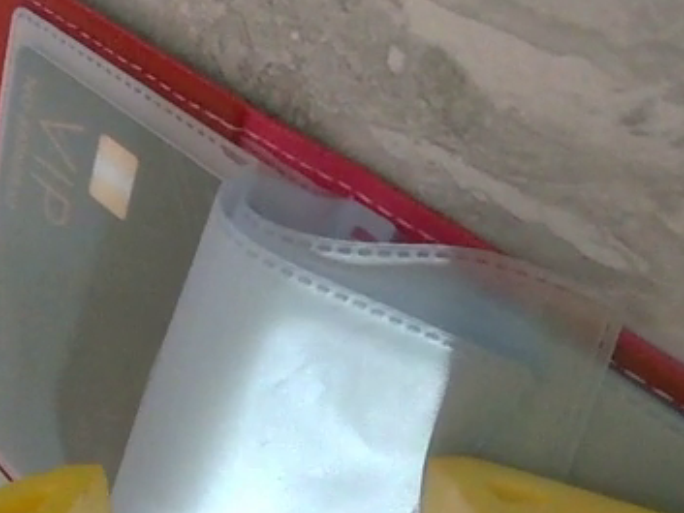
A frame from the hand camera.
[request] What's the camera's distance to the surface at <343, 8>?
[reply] 92 mm
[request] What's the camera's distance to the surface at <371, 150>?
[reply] 95 mm
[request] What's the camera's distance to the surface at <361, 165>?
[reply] 97 mm
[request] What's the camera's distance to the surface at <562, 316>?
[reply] 85 mm
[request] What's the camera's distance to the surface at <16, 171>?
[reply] 127 mm
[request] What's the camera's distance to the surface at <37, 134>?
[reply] 121 mm
